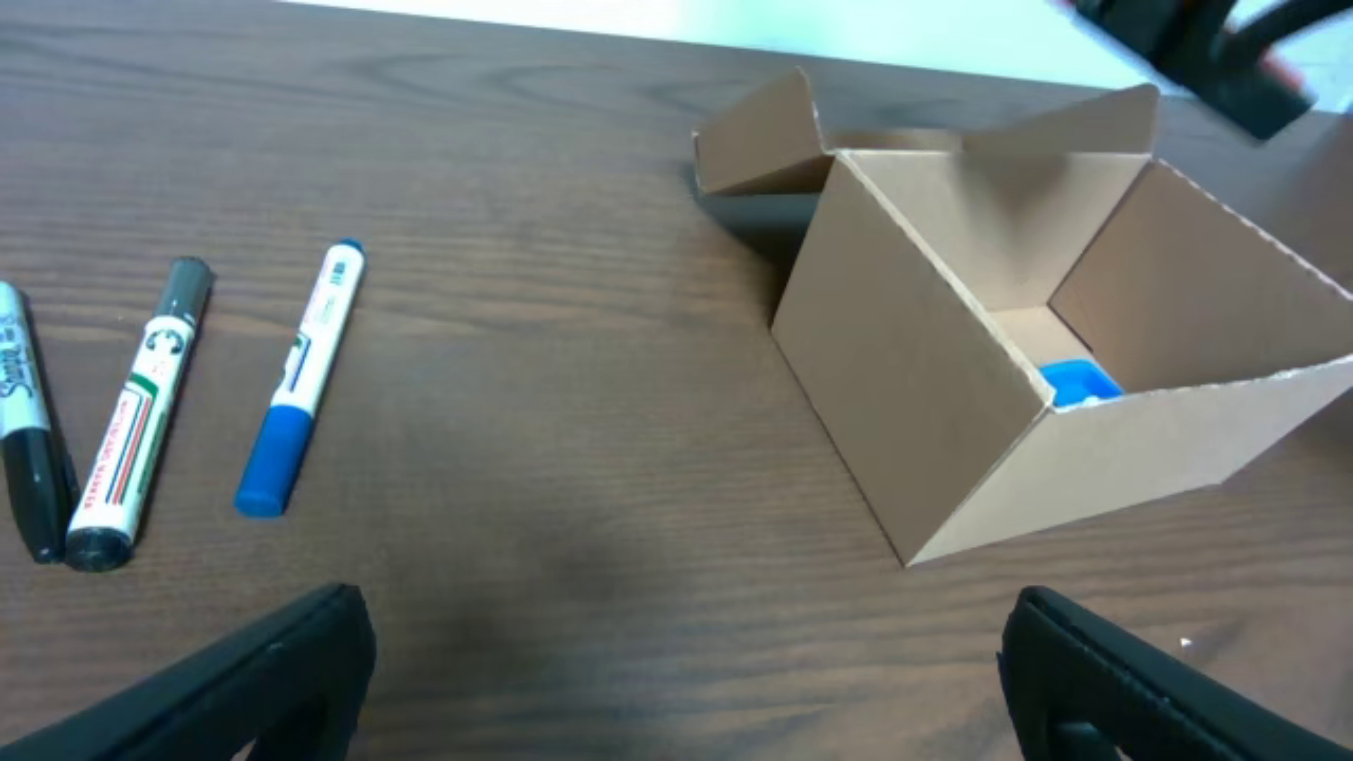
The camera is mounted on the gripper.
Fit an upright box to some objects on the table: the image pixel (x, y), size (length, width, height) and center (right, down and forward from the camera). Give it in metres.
- black marker: [102, 531], [0.136, 0.016, 0.016], [-0.186, 0.006, 0.246] m
- blue and white marker: [286, 430], [0.131, 0.016, 0.015], [-0.142, -0.005, 0.268] m

